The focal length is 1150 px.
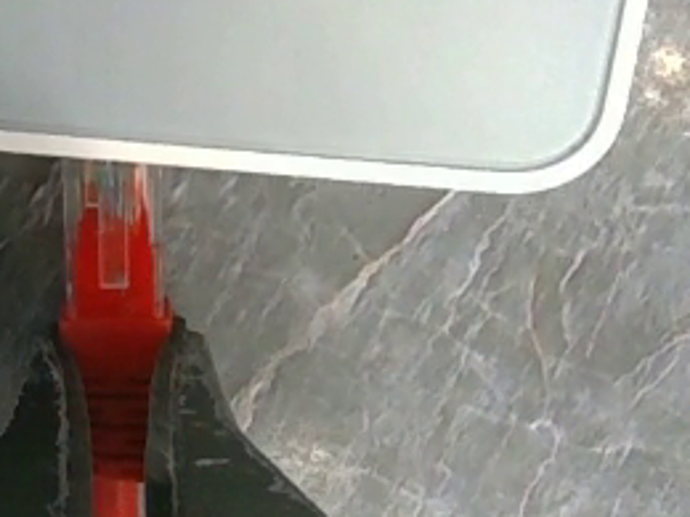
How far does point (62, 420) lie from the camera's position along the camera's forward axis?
0.108m

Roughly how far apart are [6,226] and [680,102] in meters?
0.088

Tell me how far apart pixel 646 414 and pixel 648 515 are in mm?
16

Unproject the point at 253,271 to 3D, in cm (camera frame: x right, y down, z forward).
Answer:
(-1.2, 0.2, 15.1)

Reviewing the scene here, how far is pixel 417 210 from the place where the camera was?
0.153 metres

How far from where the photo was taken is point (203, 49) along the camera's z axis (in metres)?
0.117

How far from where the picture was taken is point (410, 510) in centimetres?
16.6

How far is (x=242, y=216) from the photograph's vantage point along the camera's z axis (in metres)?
0.148

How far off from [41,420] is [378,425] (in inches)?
2.49

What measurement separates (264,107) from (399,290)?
0.044 meters

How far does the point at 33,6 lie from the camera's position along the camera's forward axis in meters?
0.112

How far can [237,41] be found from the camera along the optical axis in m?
0.117

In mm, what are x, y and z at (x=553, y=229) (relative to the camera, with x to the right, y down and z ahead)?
(26, -4, 158)

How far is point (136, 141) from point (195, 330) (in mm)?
38

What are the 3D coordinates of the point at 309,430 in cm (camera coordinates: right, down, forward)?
(-0.6, 2.3, 15.9)

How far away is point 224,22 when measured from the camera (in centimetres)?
11.6

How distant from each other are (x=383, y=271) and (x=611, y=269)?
31 millimetres

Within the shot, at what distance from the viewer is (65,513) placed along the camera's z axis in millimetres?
87
